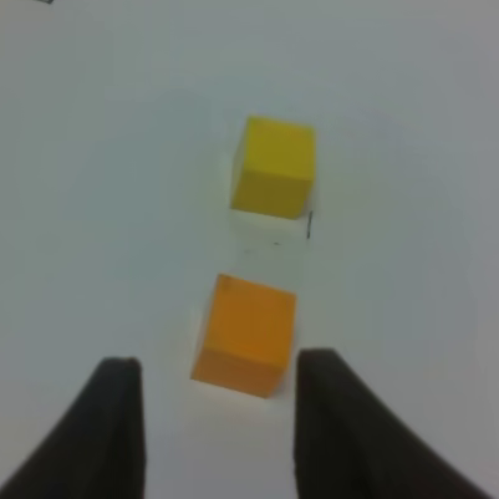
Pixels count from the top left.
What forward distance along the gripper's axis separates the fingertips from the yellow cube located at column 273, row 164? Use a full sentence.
Along the tool axis, the yellow cube located at column 273, row 164 sits beyond the tool tip by 11.5 inches.

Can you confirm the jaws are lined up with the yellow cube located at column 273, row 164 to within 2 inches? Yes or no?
No.

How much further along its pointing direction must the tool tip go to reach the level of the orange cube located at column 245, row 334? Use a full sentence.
Ignoring sideways offset, the orange cube located at column 245, row 334 is ahead of the fingertips along the gripper's axis by 8.0 inches.

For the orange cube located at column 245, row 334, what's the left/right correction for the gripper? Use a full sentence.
The lateral move that lines the hand up with the orange cube located at column 245, row 334 is 1.2 inches right.

